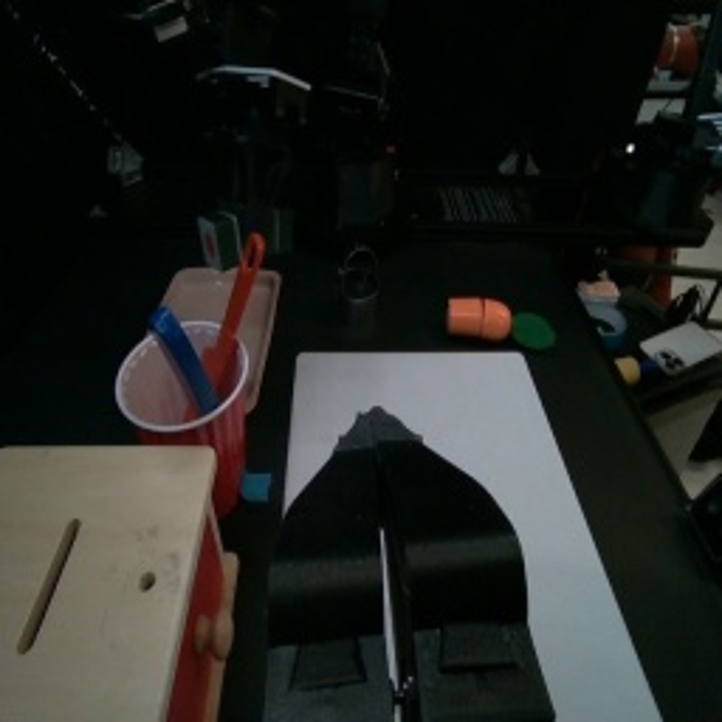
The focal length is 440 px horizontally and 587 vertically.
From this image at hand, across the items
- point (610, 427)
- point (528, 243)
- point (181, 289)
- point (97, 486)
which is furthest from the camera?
point (528, 243)

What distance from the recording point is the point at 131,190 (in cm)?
75.3

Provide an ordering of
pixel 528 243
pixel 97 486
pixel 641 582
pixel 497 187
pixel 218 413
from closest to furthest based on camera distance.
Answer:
pixel 97 486 < pixel 218 413 < pixel 641 582 < pixel 528 243 < pixel 497 187

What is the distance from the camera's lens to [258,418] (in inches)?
17.83

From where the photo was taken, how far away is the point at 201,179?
2.565 ft

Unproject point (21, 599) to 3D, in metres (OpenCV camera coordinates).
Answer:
(-0.175, 0.089, 0.221)

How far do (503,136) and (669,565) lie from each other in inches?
24.69

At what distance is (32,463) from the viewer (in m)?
0.270

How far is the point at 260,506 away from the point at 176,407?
3.88 inches

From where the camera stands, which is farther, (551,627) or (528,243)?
(528,243)

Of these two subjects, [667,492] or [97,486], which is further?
[667,492]

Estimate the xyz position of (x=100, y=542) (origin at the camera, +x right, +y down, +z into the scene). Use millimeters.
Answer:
(-146, 73, 240)

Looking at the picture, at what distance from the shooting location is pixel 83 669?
20.2 cm

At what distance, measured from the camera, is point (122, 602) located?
0.222m

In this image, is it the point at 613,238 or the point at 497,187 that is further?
the point at 497,187

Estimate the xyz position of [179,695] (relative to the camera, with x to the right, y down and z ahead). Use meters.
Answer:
(-0.096, 0.129, 0.227)

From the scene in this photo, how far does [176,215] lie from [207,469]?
530 millimetres

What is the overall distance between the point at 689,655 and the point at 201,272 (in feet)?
1.986

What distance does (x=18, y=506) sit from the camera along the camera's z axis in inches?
9.93

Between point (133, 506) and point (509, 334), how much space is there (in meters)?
0.436

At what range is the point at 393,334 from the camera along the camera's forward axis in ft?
1.762

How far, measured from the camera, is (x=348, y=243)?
2.084ft

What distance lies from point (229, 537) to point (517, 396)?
1.036ft
